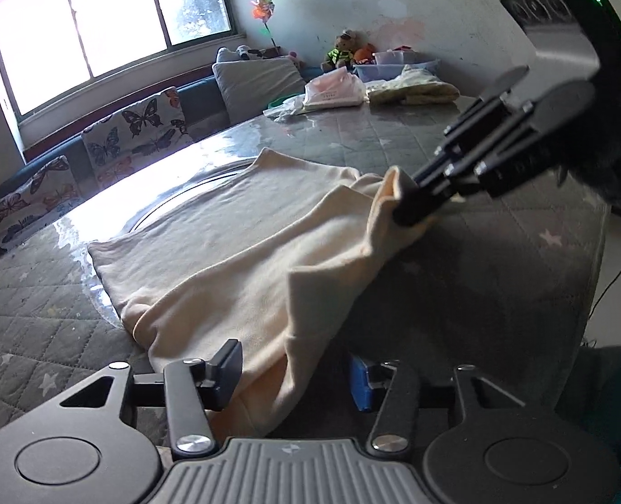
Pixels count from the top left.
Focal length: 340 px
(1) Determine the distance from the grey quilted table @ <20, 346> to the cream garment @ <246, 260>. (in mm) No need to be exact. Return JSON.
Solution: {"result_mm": 263}
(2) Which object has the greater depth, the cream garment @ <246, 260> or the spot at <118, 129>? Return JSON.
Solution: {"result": "spot at <118, 129>"}
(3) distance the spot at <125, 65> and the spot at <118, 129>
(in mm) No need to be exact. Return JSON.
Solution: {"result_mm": 1092}
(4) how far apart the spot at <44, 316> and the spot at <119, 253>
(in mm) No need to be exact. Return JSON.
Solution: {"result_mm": 115}
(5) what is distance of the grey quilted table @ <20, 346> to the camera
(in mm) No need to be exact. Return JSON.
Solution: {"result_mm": 236}
